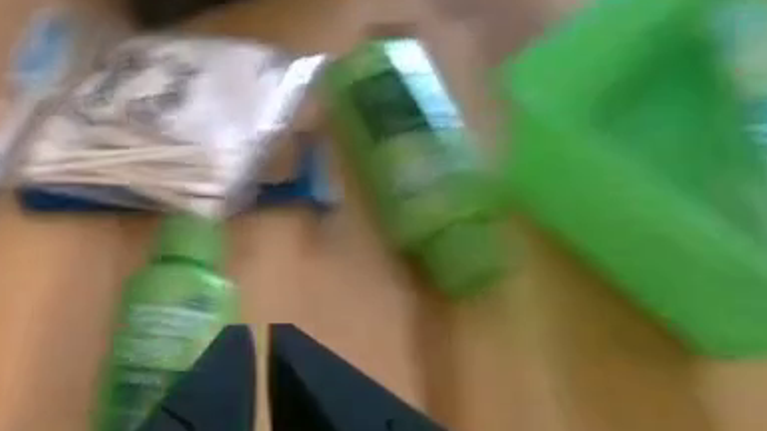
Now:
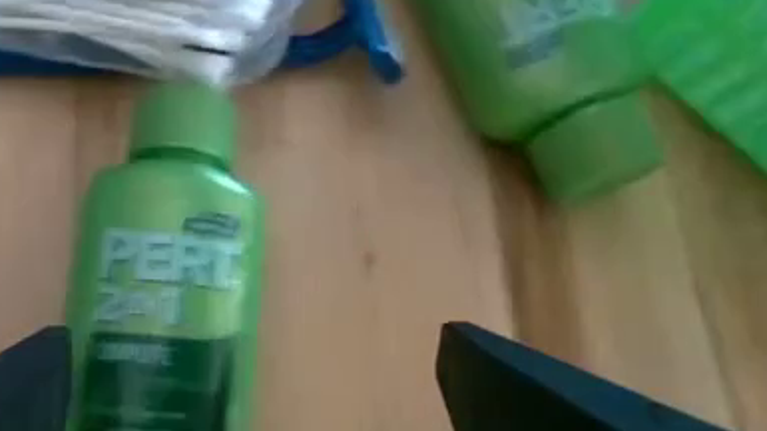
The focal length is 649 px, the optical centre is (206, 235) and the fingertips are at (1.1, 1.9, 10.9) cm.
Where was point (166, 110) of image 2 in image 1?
[174, 233]
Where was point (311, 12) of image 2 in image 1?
[278, 169]
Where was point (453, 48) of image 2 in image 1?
[368, 191]
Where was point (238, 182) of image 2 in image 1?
[216, 277]
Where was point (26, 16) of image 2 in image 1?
[92, 176]
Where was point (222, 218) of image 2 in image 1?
[204, 298]
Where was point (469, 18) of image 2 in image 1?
[375, 172]
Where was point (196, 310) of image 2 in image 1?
[183, 354]
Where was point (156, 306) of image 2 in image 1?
[159, 351]
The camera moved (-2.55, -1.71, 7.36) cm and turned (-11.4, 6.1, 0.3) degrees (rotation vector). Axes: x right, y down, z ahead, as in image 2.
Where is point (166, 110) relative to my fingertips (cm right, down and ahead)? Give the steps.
Match in image 1: (174, 233)
Lens distortion: small
With the camera's turn undone = (174, 233) rotated by (11.4, -6.1, -0.3) degrees = (102, 102)
Disparity in x = 102 - 166 = -64 px
Pixels from centre = 102 - 206 = -104 px
Depth = (focal length * move right - pixels from centre * move ahead) / disparity = (649 * (-2.55) - (-104) * 7.36) / (-64) = (-1654.95 - (-765.44)) / (-64) = -889.51 / (-64) = 13.9 cm
Right of the camera = (x - centre x) * depth / focal length = (166 - 206) * 13.9 / 649 = -0.9 cm
Down from the camera = (y - centre y) * depth / focal length = (110 - 235) * 13.9 / 649 = -2.7 cm
Offset = (right, down, depth) - fingertips = (-0.9, -2.7, 13.9) - (1.1, 1.9, 10.9) = (-2.0, -4.6, 3.0) cm
Between the fingers? no
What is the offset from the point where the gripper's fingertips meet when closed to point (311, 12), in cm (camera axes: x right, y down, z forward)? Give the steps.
Match in image 1: (278, 169)
Lens distortion: small
With the camera's turn undone = (278, 169) rotated by (11.4, -6.1, -0.3) degrees = (209, 35)
Disparity in x = 209 - 311 = -102 px
Pixels from centre = 209 - 206 = 3 px
Depth = (focal length * move right - pixels from centre * move ahead) / disparity = (649 * (-2.55) - 3 * 7.36) / (-102) = (-1654.95 - 22.08) / (-102) = -1677.03 / (-102) = 16.4 cm
Right of the camera = (x - centre x) * depth / focal length = (311 - 206) * 16.4 / 649 = 2.7 cm
Down from the camera = (y - centre y) * depth / focal length = (12 - 235) * 16.4 / 649 = -5.6 cm
Offset = (right, down, depth) - fingertips = (2.7, -5.6, 16.4) - (1.1, 1.9, 10.9) = (1.6, -7.5, 5.5) cm
Between the fingers? no
